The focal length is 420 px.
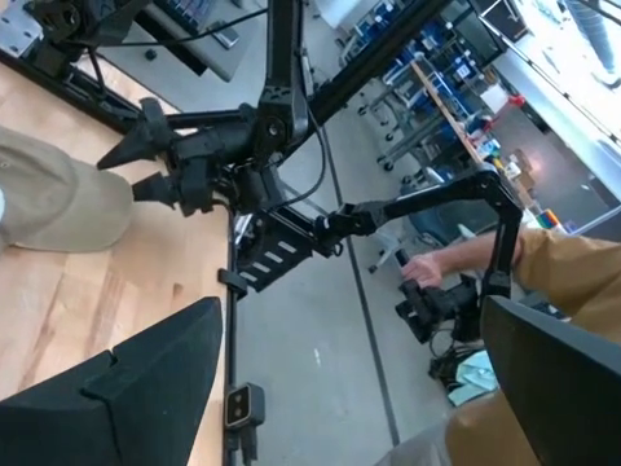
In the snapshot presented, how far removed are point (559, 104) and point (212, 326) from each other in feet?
20.326

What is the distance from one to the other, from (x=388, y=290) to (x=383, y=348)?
0.765m

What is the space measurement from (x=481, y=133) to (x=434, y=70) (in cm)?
105.6

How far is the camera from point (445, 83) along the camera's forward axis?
511.9cm

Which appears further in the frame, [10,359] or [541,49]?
[541,49]

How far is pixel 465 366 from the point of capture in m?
2.383

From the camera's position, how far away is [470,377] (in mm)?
2346

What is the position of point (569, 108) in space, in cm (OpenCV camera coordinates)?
(320.7, -154.2, 513.7)

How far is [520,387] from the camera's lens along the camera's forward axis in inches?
3.49

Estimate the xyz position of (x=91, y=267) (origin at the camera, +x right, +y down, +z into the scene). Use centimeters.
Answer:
(-27.2, 4.3, 51.6)

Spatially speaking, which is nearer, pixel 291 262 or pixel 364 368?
pixel 291 262

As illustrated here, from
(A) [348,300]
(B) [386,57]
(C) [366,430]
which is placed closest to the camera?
(B) [386,57]

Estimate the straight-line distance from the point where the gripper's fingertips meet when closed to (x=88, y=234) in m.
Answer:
0.505

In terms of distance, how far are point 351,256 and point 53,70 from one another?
9.623 feet

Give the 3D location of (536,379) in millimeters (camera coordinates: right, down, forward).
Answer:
(46, 30, 83)

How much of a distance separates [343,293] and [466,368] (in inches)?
37.89

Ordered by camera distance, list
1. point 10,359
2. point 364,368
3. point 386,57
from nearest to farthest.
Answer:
point 10,359 < point 386,57 < point 364,368

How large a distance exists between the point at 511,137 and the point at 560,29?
143.1 cm

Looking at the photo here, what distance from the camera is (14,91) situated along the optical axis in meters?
0.592

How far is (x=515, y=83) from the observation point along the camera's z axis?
5.424 m

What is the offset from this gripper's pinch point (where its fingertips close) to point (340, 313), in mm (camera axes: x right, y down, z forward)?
(192, 518, 2675)

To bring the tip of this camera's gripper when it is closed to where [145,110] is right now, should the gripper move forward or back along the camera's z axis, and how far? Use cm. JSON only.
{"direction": "forward", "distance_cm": 39.5}

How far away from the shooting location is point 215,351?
0.101 m

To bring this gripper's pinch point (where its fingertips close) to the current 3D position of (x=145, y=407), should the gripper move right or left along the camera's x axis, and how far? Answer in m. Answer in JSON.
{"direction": "left", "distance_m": 0.037}

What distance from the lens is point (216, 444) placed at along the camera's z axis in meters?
0.499

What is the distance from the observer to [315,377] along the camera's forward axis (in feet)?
7.228

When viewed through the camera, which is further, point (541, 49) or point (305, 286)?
point (541, 49)
